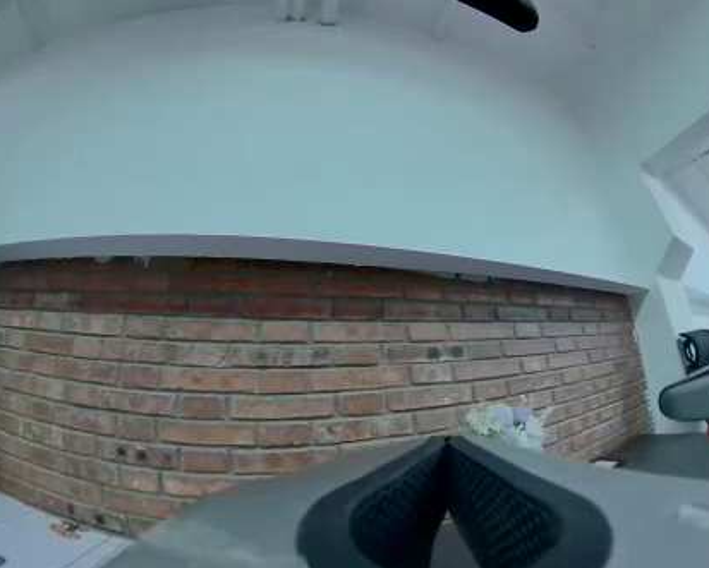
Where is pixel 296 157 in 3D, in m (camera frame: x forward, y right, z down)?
(0.631, -0.153, -0.310)

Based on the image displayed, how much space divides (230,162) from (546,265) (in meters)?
0.890

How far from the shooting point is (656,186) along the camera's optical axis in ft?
2.320

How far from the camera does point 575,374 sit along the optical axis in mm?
628

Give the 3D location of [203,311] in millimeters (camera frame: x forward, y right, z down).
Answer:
(608, -358, 59)

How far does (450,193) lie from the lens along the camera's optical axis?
0.661 meters

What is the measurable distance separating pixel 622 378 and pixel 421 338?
917 mm

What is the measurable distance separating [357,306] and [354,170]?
1.112ft

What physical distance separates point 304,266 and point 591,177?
1.382m

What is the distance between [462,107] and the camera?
85.6 centimetres

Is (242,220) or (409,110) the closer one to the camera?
(242,220)

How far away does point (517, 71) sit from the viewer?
48.64 inches

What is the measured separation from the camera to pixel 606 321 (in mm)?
730

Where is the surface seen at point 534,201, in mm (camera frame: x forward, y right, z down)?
(718, 592, -299)

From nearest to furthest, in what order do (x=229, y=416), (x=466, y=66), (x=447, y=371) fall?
(x=229, y=416), (x=447, y=371), (x=466, y=66)

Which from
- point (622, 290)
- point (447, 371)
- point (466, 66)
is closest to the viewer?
point (447, 371)

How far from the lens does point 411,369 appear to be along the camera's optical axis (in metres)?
0.603

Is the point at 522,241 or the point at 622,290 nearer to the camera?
the point at 522,241

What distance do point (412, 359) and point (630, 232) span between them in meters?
1.271

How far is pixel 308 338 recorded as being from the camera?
2.002 feet

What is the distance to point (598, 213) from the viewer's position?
78.9 centimetres

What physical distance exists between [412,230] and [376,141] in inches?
11.95

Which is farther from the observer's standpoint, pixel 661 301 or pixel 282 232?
pixel 661 301
